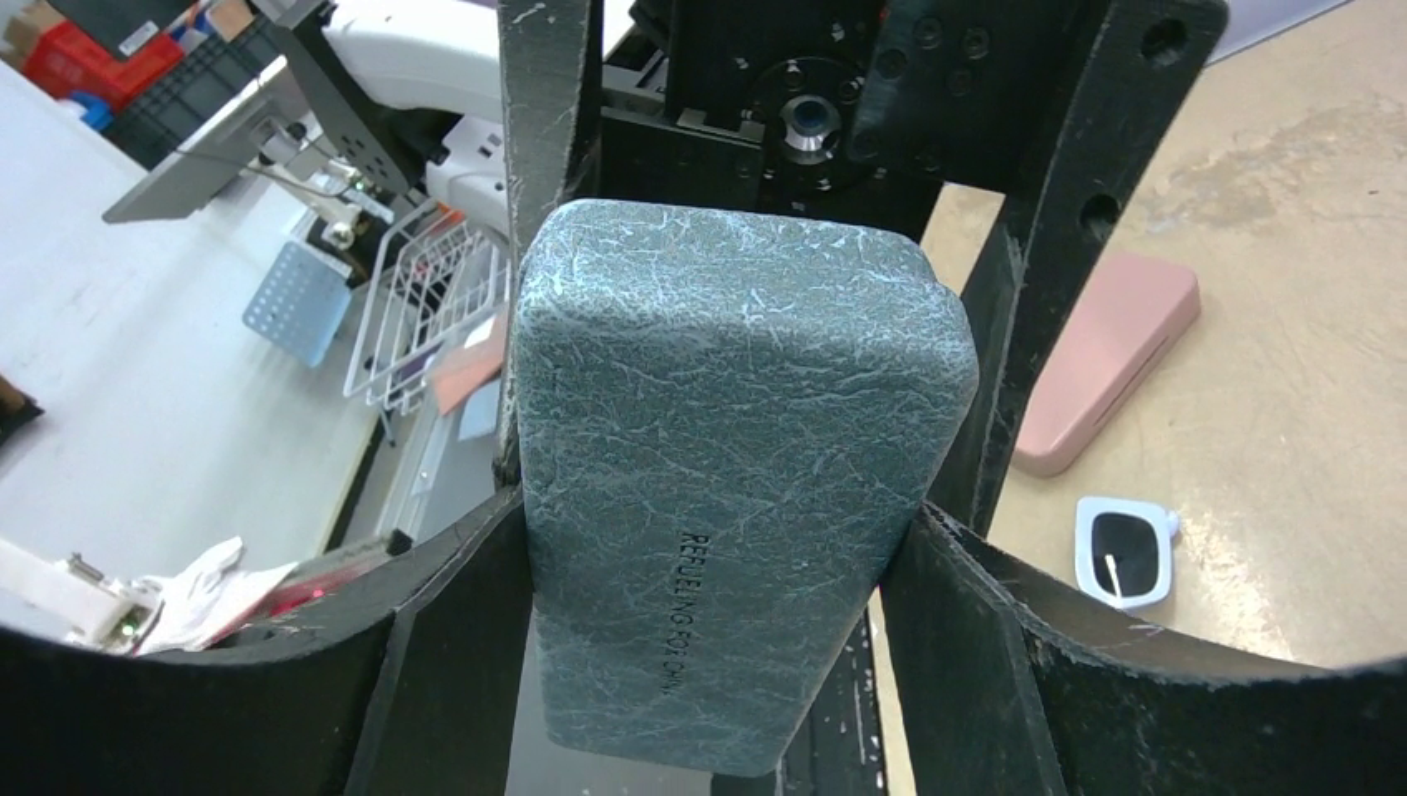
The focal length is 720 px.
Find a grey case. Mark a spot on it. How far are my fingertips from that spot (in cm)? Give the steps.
Where the fingertips would meet: at (707, 535), depth ≈ 14.8 cm
Grey case: at (745, 357), depth ≈ 9.7 cm
Ahead = object depth − fingertip depth = 9.7 − 14.8 = -5.1 cm
Right of the fingertips ≈ 0.6 cm
Down from the fingertips ≈ -3.3 cm
Total distance = √(ahead² + right² + down²) = √((-5.1)² + 0.6² + (-3.3)²) = 6.1 cm
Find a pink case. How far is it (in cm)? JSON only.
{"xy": [1140, 305], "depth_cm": 45.6}
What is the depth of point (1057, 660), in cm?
6.6
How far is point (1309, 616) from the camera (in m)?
0.34
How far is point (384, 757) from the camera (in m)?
0.07
